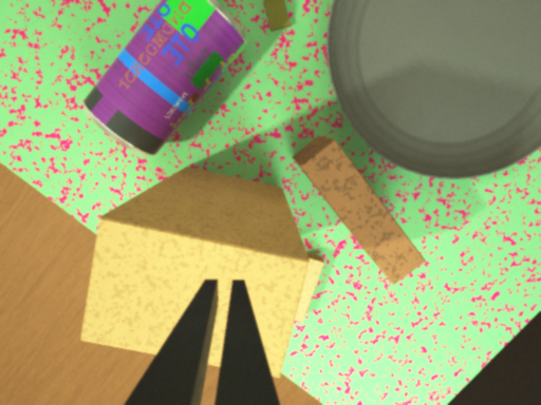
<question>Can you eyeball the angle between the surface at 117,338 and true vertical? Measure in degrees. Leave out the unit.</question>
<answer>90</answer>
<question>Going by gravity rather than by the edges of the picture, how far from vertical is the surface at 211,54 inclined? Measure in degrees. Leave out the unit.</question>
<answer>46</answer>
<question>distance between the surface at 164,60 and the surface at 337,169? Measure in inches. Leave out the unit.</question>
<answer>5.6</answer>
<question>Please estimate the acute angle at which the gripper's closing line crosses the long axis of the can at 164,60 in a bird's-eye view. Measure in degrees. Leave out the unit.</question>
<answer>50</answer>
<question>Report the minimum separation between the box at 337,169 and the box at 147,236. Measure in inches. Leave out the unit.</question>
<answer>0.9</answer>
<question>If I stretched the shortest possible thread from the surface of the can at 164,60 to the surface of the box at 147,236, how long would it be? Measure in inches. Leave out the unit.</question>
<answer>0.9</answer>
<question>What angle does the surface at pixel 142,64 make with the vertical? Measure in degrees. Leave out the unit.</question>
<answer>76</answer>
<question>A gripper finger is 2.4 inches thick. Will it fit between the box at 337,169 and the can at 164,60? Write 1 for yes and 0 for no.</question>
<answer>1</answer>
